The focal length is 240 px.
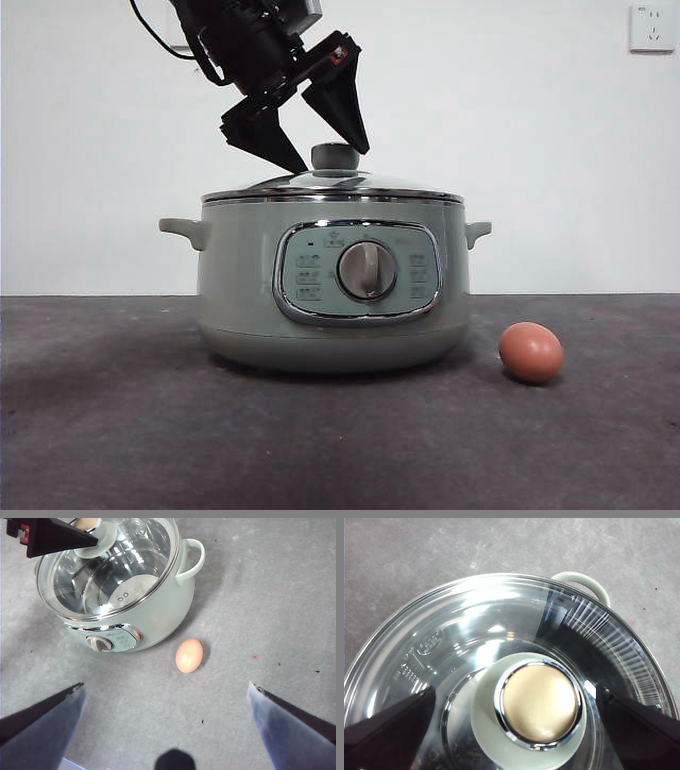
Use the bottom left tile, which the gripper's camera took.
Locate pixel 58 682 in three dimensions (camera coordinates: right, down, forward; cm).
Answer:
(-21.8, 7.6, 46.0)

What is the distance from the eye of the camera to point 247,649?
391 millimetres

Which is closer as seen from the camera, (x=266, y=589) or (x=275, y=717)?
(x=275, y=717)

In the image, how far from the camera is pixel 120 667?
0.440 meters

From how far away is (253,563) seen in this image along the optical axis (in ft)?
1.498

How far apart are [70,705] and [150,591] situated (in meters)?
0.236

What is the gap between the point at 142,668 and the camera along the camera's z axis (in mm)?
427

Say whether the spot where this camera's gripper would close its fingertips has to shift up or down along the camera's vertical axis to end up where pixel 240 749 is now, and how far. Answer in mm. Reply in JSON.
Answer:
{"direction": "down", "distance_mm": 123}

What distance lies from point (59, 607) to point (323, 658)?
1.332ft

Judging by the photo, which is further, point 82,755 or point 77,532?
point 82,755

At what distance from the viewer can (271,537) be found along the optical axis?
47.0 cm

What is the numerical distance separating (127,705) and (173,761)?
118 mm

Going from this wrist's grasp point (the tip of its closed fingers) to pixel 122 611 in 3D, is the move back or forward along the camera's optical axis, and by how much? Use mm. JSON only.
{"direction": "forward", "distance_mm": 188}

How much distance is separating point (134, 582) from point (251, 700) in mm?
404

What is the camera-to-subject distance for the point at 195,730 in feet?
1.183

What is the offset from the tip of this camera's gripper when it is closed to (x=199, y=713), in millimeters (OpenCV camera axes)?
(43, 84, 236)

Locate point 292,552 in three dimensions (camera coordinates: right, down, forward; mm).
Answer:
(225, -169, 443)

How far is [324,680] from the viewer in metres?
0.343

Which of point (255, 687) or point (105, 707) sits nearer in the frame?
point (255, 687)

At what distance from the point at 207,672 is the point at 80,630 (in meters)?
0.210

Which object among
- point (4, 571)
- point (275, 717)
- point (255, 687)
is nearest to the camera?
point (275, 717)

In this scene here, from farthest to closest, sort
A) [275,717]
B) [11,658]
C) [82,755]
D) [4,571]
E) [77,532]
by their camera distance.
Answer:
1. [4,571]
2. [11,658]
3. [82,755]
4. [77,532]
5. [275,717]

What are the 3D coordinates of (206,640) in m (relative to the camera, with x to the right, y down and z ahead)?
(0.061, -0.006, 0.418)

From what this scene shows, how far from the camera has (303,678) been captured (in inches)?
13.83

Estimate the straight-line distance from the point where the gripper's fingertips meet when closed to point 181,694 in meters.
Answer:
0.262

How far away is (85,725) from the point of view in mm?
410

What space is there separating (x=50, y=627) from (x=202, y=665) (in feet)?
1.149
